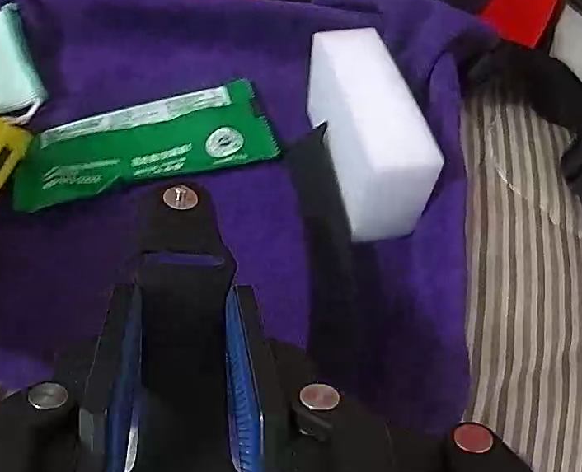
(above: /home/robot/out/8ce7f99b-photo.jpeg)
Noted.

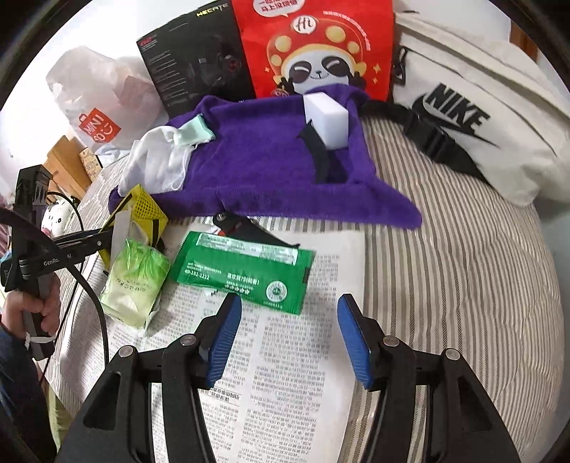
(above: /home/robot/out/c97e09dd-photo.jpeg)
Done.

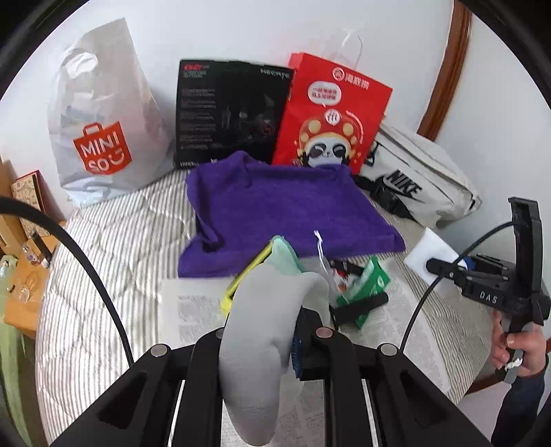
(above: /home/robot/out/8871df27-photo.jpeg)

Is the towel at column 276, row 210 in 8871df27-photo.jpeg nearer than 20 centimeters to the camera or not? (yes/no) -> No.
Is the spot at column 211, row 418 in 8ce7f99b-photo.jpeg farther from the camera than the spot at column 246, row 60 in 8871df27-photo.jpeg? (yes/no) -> No.
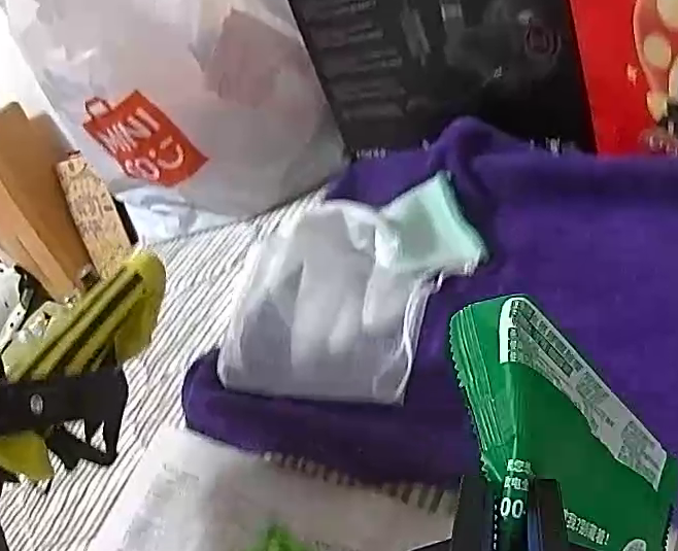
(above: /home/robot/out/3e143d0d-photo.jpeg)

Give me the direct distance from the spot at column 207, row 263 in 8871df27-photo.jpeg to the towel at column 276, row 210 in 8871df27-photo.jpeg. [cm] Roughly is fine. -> Around 17 centimeters.
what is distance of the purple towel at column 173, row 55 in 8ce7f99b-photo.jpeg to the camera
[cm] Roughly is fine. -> Around 26 centimeters.
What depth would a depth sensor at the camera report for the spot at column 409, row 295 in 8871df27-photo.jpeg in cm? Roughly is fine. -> Around 29 centimeters.
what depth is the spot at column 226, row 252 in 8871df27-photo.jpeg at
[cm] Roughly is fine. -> Around 25 centimeters.
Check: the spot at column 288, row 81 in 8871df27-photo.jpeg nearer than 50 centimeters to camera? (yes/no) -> Yes.
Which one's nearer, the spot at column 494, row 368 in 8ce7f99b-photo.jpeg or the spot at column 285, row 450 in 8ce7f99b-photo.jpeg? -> The spot at column 285, row 450 in 8ce7f99b-photo.jpeg.
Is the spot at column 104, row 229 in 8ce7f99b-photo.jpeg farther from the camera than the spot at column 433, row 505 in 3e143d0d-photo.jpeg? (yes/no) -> No.
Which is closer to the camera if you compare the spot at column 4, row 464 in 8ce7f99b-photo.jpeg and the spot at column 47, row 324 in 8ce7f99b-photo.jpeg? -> The spot at column 4, row 464 in 8ce7f99b-photo.jpeg.
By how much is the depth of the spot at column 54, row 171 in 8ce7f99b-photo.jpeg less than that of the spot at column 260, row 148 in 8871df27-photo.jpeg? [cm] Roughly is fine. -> 20 centimeters.
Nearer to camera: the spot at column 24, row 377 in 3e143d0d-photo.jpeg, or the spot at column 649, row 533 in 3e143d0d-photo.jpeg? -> The spot at column 649, row 533 in 3e143d0d-photo.jpeg.
